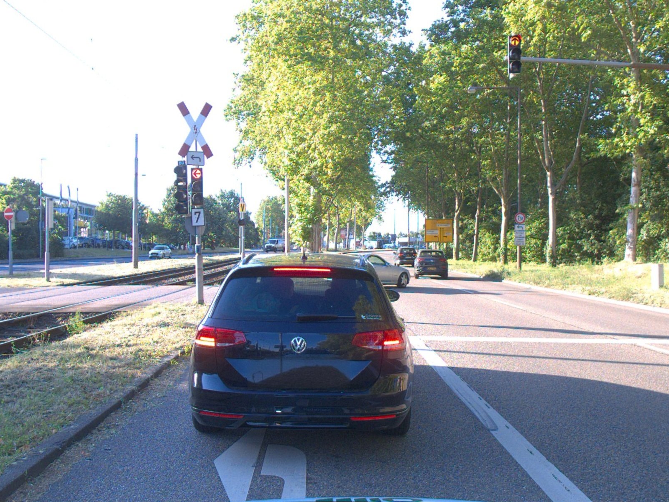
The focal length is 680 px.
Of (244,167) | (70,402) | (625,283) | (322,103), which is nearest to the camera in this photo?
(70,402)

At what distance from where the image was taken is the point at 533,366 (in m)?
9.00

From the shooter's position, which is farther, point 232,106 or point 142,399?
point 232,106

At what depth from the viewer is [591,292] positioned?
2352 centimetres

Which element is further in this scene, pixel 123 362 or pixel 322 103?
pixel 322 103

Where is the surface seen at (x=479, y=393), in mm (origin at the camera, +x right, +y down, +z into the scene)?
(1570, 1462, 7308)

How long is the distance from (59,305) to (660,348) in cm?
1362

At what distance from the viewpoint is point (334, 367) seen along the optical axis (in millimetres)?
4720

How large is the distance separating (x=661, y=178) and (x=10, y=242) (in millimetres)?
57582

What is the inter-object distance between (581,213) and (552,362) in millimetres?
44639

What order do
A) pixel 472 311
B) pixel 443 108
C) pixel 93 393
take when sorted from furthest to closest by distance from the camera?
1. pixel 443 108
2. pixel 472 311
3. pixel 93 393

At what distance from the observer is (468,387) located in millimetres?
7618

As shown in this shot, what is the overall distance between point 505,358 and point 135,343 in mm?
5285

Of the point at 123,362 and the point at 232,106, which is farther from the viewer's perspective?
the point at 232,106

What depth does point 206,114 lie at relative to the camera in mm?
15446

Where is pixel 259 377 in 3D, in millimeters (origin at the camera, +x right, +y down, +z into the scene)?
(-520, 837, 4679)

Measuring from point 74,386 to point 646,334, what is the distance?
34.1 ft

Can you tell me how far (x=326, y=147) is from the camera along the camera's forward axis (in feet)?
112

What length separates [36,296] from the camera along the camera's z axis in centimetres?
2073

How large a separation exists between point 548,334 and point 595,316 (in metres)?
4.34

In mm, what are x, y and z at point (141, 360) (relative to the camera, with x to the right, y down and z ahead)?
(-2348, 1273, 8211)

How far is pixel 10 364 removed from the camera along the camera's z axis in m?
8.13

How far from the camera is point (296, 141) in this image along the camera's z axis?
36.8m
